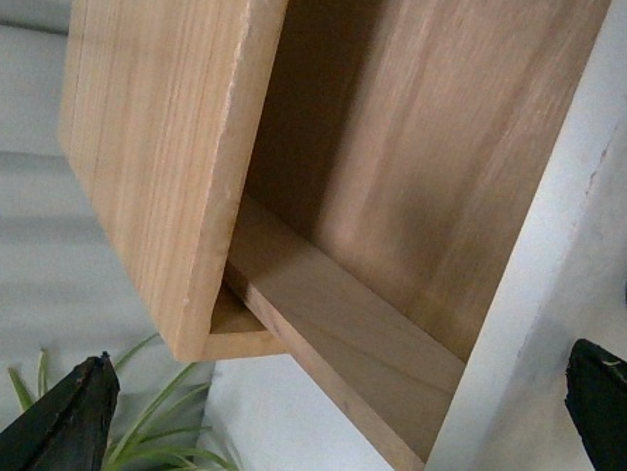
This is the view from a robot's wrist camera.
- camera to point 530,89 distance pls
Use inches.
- roughly 6.9 in
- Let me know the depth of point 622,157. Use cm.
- roughly 8.2 cm
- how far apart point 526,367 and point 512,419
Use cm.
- roughly 1.1 cm
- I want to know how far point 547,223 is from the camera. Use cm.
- roughly 8.7 cm
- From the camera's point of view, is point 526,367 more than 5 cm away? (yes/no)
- yes
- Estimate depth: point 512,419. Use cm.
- roughly 9.8 cm
